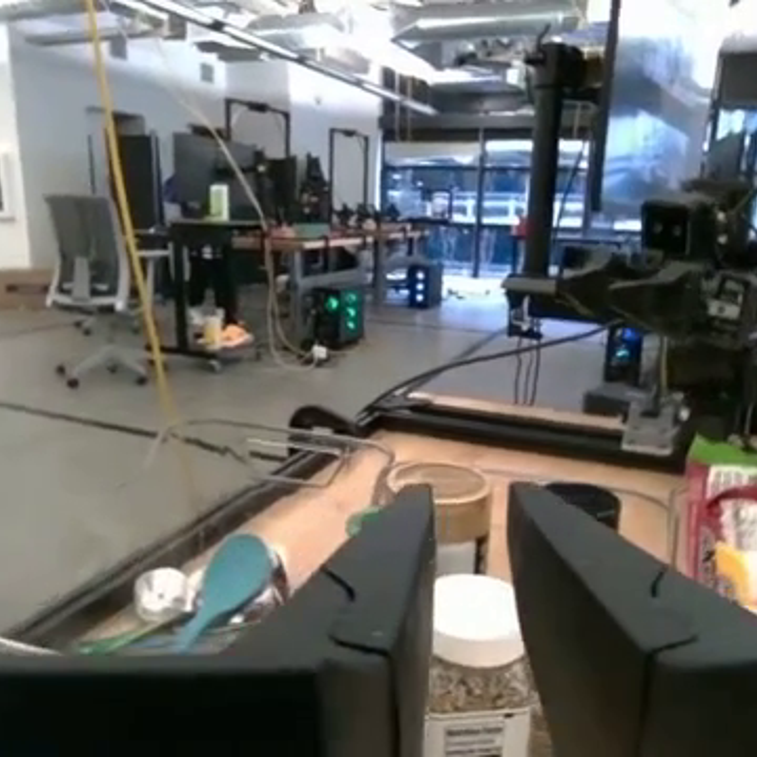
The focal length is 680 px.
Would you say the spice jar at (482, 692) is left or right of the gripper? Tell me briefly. Confirmed: right.
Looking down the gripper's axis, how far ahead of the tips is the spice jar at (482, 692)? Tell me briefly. 9.8 centimetres forward.
